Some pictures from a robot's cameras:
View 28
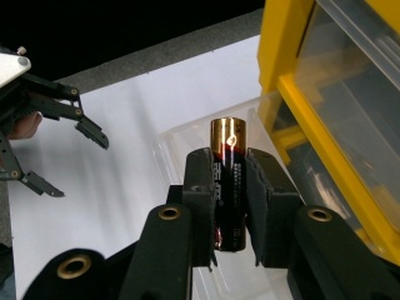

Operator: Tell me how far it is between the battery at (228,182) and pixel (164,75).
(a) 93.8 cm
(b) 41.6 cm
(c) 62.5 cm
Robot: (b) 41.6 cm
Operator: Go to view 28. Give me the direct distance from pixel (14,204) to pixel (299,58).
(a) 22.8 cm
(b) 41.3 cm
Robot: (b) 41.3 cm
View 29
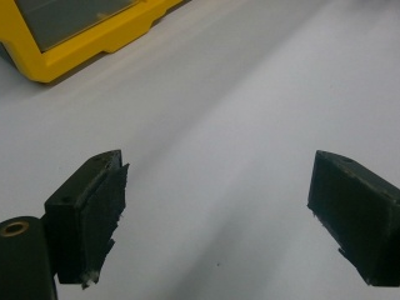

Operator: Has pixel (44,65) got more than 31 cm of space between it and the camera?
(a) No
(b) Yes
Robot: (a) No
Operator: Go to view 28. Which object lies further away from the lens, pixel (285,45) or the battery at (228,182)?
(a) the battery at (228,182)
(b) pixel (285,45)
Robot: (b) pixel (285,45)
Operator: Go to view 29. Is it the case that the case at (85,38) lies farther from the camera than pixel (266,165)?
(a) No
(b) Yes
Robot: (b) Yes
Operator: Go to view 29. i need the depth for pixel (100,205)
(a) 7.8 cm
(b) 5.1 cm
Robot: (a) 7.8 cm
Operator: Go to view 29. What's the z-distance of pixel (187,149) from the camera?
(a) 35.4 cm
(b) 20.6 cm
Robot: (b) 20.6 cm
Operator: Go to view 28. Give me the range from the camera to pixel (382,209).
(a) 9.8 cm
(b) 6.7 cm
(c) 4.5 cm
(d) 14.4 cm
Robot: (d) 14.4 cm
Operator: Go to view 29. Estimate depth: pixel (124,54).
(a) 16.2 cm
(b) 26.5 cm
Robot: (b) 26.5 cm
